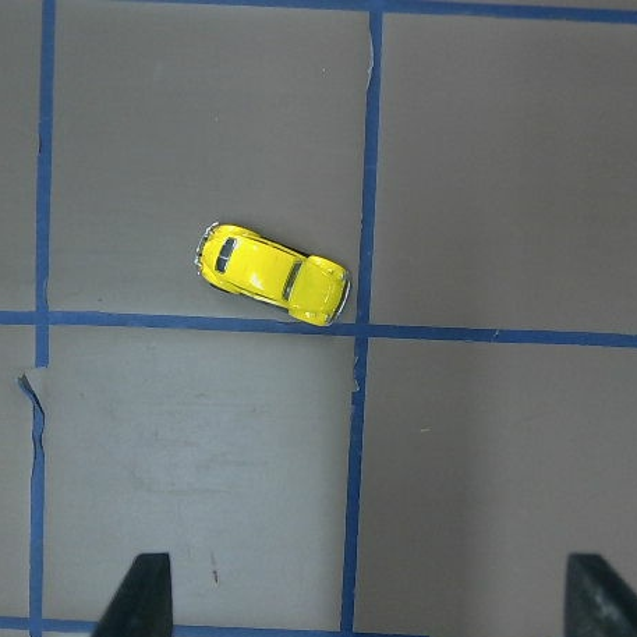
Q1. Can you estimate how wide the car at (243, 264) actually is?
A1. 4.0 cm

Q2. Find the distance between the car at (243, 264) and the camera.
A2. 44.8 cm

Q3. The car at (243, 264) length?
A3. 11.5 cm

